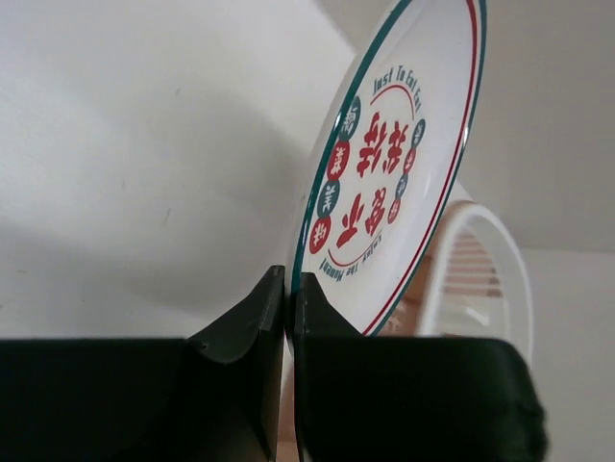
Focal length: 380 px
3D distance between pixel column 66, row 262 and pixel column 130, row 80	6.0 inches
estimated 3D distance, pixel column 110, row 85 to pixel column 147, row 29	2.4 inches
pixel column 199, row 34 z-depth	13.6 inches
pixel column 300, row 129 rearward offset from pixel column 147, row 29	4.8 inches
pixel column 66, row 262 distance to camera	11.0 inches
pixel column 110, row 85 camera depth	11.6 inches
